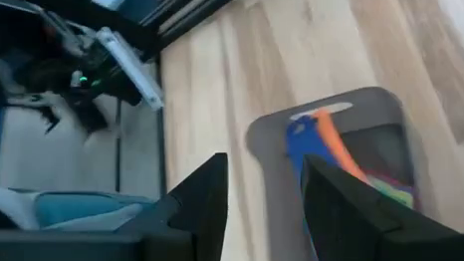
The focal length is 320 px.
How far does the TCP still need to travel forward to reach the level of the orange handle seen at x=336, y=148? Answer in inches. 5.3 in
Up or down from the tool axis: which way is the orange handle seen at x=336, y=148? down
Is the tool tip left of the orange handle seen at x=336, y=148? yep
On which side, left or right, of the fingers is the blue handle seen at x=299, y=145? right
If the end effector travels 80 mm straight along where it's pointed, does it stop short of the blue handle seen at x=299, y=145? yep
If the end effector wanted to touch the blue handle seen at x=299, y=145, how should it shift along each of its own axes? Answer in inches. right 1.8 in, then down 2.8 in, then forward 6.4 in
